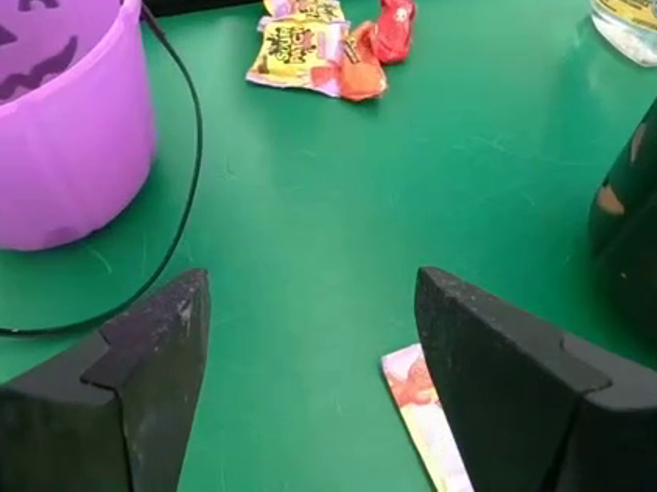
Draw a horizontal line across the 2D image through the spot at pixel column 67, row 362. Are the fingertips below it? No
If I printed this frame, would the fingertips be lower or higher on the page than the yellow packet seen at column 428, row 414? Higher
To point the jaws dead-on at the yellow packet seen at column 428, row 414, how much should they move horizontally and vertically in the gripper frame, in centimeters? 7.4 centimeters right, then 13.5 centimeters down
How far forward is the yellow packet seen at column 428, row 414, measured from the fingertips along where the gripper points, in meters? About 0.110 meters
